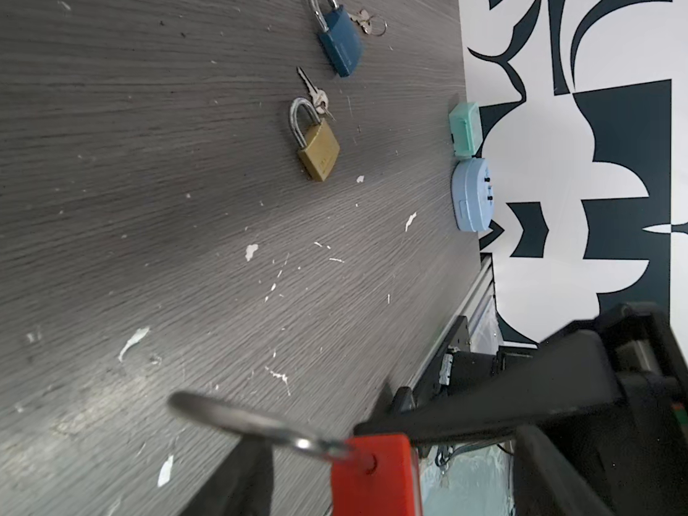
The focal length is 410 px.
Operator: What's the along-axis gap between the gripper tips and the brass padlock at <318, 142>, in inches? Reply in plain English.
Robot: About 8.6 in.
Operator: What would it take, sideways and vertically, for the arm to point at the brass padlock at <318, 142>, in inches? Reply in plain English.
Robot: I'd say 1.8 in left and 0.1 in up.
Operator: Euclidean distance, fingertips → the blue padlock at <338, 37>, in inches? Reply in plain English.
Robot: Approximately 11.0 in.
